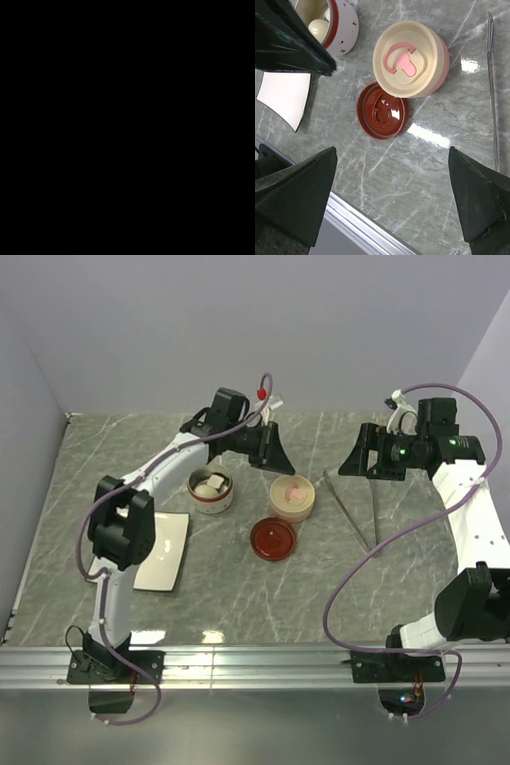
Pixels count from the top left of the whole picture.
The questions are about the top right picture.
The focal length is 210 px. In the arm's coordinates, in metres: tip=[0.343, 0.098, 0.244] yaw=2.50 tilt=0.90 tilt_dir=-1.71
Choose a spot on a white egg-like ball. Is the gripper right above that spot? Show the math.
White egg-like ball: at (319, 27)
Where the gripper would land: (469, 123)
Offset right in the image ≈ -0.288 m
Offset up in the image ≈ 0.185 m
Image right, in the arm's axes = (cos(yaw), sin(yaw)) = (cos(2.50), sin(2.50)) = (-0.801, 0.598)
Image up, in the arm's axes = (-sin(yaw), cos(yaw)) = (-0.598, -0.801)
Move = offset right × image right + offset up × image up = -0.288 × (-0.801, 0.598) + 0.185 × (-0.598, -0.801) = (0.120, -0.320) m
Target = tip + move = (0.343, 0.098) + (0.120, -0.320) = (0.463, -0.222) m
Distance to move = √(0.120² + (-0.320)²) = 0.342 m
Lined up (within 0.02 m)? 0.342 ≥ 0.02, so no
